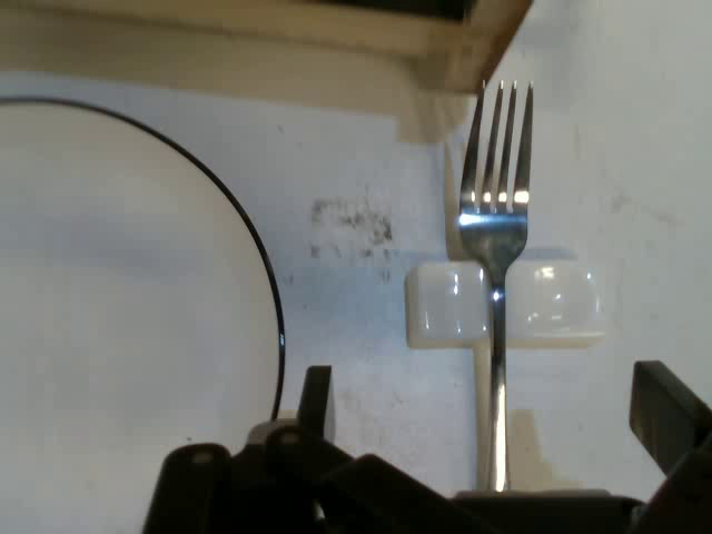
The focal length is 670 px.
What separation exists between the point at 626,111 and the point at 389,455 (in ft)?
0.576

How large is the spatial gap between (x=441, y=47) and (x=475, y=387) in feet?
0.422

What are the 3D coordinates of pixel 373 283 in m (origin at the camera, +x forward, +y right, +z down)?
(0.270, 0.007, 0.007)

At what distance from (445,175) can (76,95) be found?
156mm

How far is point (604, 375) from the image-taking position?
26.6 cm

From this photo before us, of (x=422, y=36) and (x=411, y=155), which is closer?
(x=422, y=36)

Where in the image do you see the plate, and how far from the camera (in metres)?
(111, 277), 0.261 metres

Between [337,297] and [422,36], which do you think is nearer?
[422,36]

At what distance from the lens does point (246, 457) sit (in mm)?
131

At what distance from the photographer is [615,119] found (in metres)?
0.289

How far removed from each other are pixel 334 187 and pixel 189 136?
63mm

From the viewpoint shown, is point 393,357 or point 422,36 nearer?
point 422,36

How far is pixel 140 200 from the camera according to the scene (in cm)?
26.4

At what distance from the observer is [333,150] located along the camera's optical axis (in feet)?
0.921

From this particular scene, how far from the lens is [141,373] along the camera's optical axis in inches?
10.00

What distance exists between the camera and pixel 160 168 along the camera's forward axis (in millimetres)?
263

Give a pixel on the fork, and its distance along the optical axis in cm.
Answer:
(497, 224), 26.3 cm

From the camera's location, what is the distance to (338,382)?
0.260 m

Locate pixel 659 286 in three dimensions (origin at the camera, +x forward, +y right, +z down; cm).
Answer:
(27.5, 12.2, 0.8)
